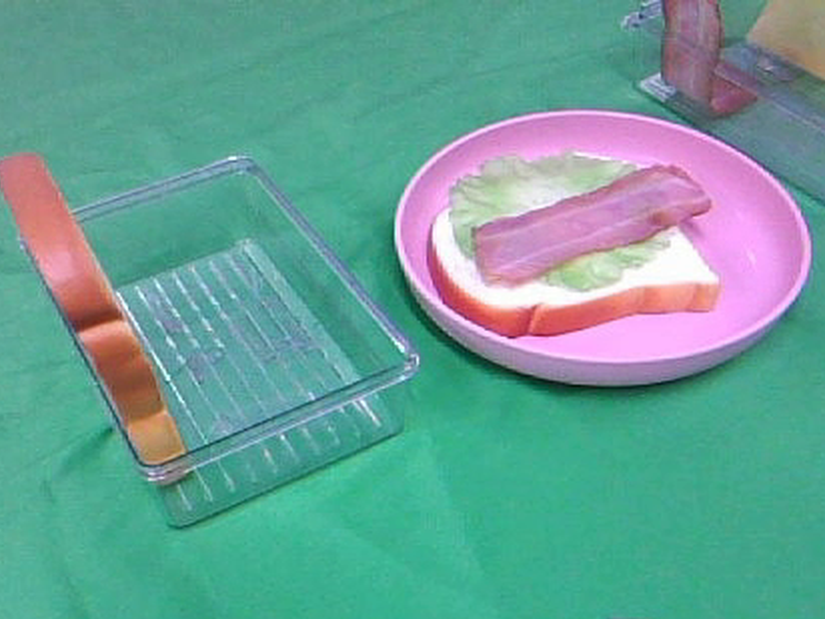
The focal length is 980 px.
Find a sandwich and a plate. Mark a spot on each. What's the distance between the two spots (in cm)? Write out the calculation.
Sandwich: at (565, 241), depth: about 50.2 cm
Plate: at (751, 235), depth: about 53.3 cm
Offset across the image: about 10.7 cm
Depth offset = 53.3 - 50.2 = 3.1 cm
Total distance = sqrt(offset across the image^2 + depth offset^2) = sqrt(10.7^2 + 3.1^2) = 11.1 cm
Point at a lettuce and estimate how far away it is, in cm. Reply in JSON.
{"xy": [511, 185], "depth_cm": 55.3}
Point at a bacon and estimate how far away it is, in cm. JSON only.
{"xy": [645, 201], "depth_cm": 52.0}
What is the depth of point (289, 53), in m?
0.718
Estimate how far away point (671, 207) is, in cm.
52.3
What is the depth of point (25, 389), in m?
0.505
